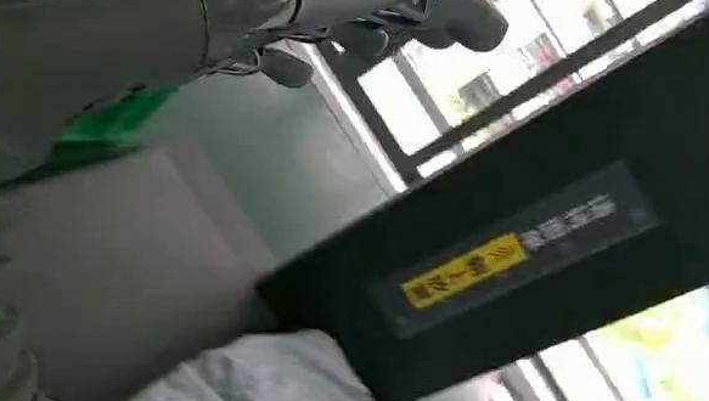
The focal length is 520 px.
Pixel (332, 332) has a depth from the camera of 423 millimetres.
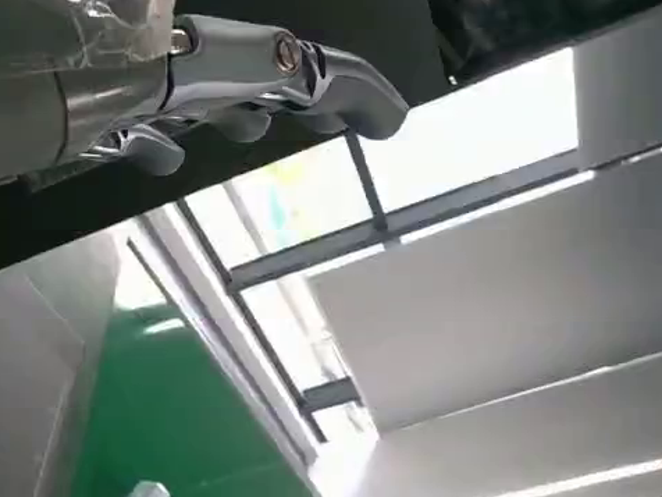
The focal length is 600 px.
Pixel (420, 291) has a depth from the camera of 2899 millimetres.
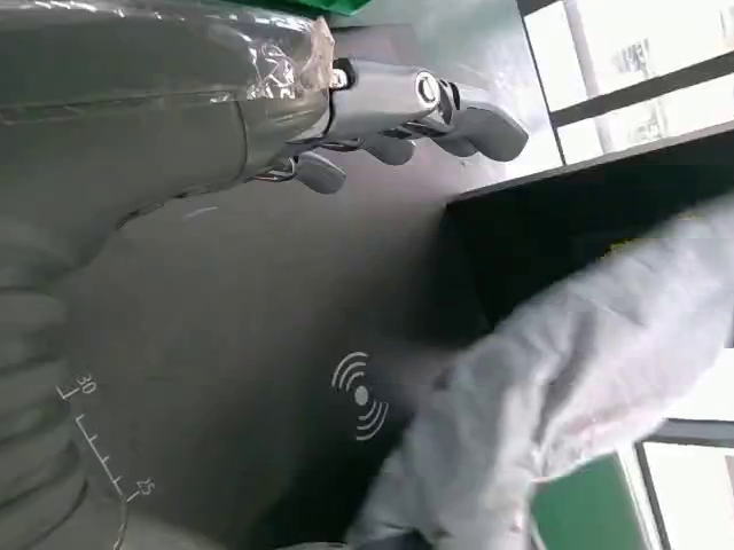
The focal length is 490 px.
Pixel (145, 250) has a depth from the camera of 207 millimetres.
